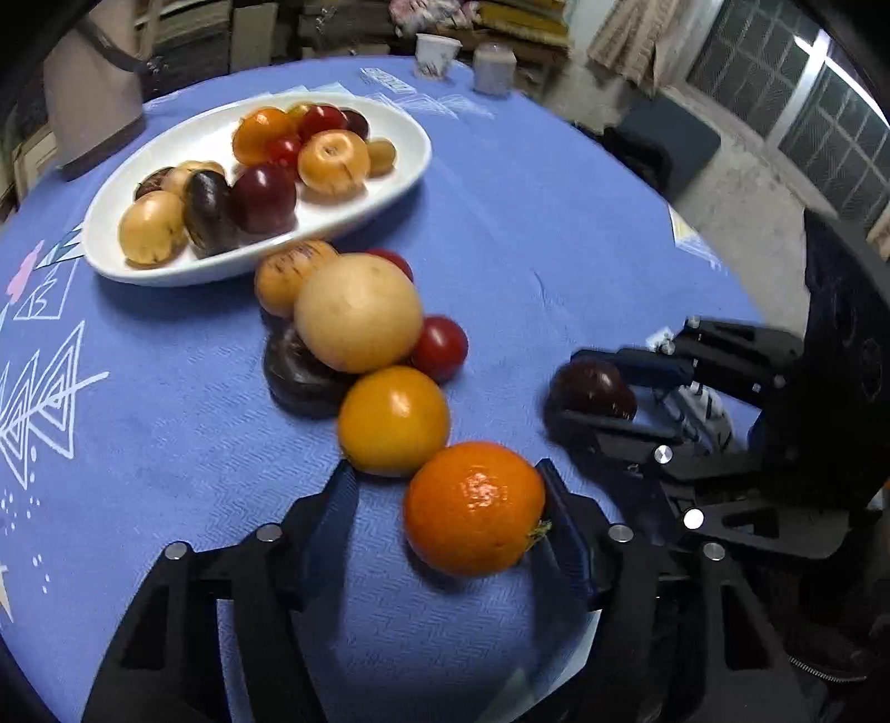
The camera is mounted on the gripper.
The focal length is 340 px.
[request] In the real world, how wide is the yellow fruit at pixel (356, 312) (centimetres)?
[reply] 4.1 cm.
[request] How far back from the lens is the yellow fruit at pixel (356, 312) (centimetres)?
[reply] 10.0 cm.
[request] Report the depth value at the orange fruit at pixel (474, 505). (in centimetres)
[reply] 8.6 cm.
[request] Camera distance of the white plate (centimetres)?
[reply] 19.2 cm.
